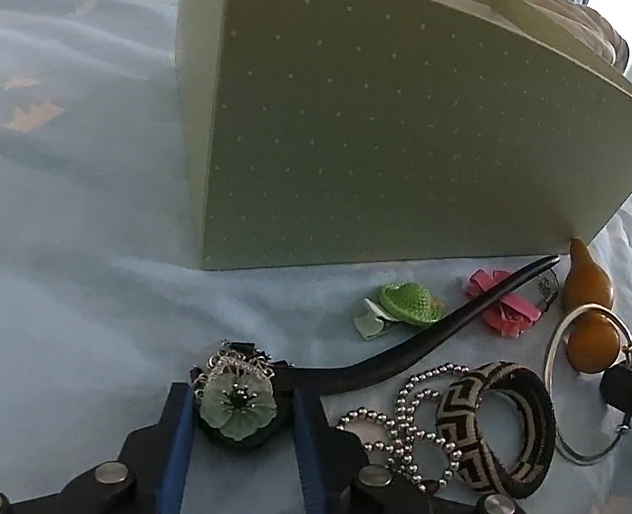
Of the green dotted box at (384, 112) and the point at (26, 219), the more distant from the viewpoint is the point at (26, 219).
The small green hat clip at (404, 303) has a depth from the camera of 150 mm.
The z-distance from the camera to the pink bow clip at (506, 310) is 164 mm.
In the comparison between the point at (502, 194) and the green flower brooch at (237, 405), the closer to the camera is the green flower brooch at (237, 405).
